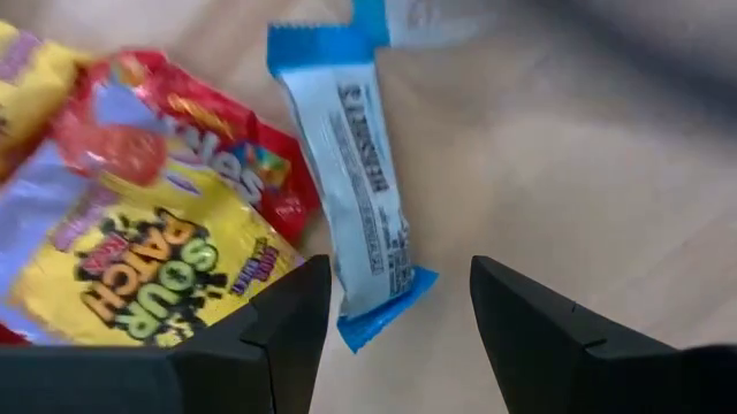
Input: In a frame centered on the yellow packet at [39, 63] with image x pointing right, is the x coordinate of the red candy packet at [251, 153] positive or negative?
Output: positive
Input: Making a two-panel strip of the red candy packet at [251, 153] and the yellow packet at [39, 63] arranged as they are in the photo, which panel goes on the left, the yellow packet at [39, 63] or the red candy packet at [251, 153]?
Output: the yellow packet
